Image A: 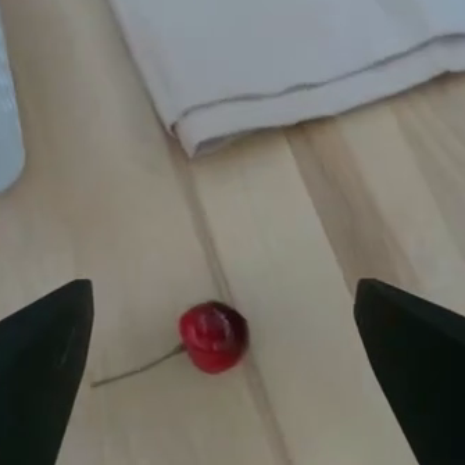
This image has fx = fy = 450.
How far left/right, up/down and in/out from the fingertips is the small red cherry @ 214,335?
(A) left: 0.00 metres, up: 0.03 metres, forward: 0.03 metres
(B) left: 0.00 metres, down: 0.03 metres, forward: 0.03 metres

B

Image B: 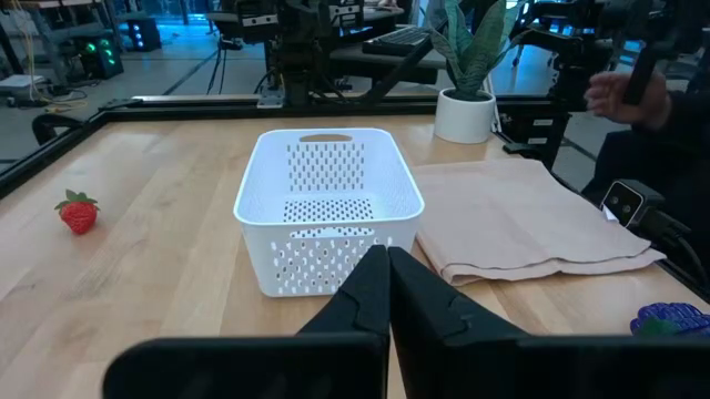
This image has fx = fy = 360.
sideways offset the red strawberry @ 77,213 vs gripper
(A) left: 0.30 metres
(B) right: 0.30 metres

A

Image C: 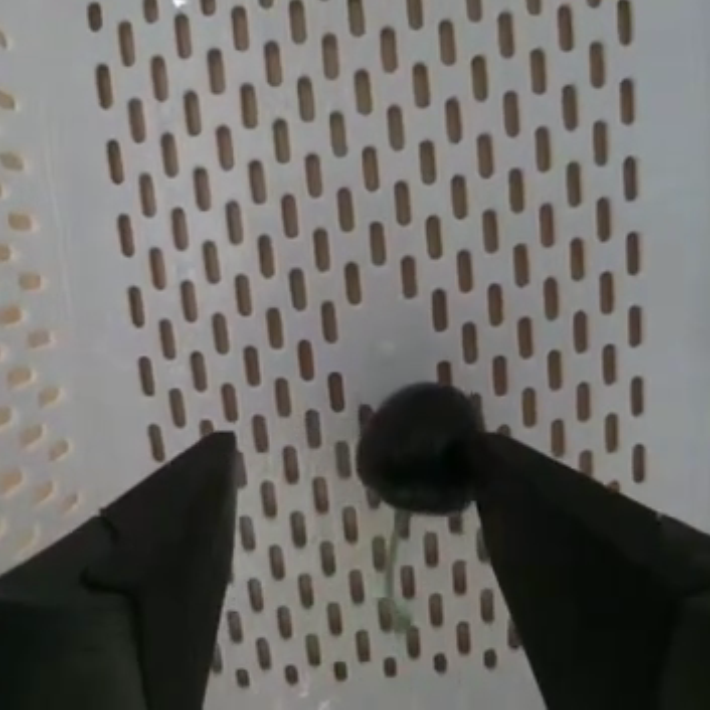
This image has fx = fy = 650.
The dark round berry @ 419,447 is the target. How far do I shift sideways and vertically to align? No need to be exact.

right: 0.01 metres, up: 0.00 metres

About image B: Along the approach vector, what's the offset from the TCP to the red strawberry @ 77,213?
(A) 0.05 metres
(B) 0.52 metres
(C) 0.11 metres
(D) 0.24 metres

D

